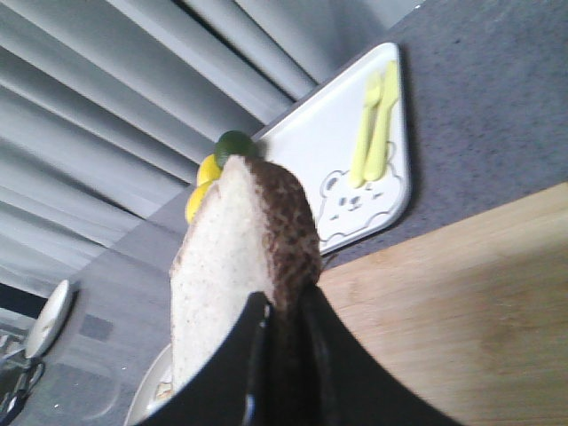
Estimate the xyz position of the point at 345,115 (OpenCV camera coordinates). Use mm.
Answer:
(79, -107, 539)

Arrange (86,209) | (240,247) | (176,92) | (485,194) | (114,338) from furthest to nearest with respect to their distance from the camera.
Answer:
(86,209), (114,338), (176,92), (485,194), (240,247)

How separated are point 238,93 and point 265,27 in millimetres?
119

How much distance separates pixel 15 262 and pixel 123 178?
559mm

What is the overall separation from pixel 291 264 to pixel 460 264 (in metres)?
0.22

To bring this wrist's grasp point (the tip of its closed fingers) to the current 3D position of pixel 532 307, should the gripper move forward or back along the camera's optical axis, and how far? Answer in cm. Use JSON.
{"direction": "forward", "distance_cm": 12.7}

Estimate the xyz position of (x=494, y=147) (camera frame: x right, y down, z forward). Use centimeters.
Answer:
(16.4, -4.2, 33.9)

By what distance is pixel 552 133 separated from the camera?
306 millimetres

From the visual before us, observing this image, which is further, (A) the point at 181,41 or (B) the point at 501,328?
(A) the point at 181,41

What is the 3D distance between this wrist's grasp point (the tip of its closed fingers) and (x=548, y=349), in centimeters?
17.9

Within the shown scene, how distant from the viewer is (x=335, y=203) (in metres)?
0.46

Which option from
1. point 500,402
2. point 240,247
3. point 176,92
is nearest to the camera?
point 240,247

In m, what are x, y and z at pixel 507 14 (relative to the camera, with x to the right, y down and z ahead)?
(0.207, -0.172, 0.404)

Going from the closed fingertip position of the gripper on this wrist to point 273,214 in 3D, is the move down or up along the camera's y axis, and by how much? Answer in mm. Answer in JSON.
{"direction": "up", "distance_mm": 29}

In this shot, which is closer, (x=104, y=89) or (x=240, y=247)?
(x=240, y=247)

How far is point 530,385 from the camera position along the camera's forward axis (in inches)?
8.84

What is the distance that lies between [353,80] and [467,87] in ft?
0.62

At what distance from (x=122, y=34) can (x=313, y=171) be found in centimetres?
37.5

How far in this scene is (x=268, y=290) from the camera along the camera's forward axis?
107mm

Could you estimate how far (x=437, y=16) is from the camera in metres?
0.49

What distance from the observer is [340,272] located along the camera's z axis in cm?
38.2

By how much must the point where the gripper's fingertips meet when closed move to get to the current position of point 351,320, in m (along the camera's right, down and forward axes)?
(0.052, 0.061, 0.228)

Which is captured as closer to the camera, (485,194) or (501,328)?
(501,328)

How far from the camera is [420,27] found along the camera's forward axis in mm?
509

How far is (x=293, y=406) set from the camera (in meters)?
0.09

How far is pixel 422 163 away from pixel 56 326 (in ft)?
3.37

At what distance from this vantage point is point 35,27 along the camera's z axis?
2.179ft
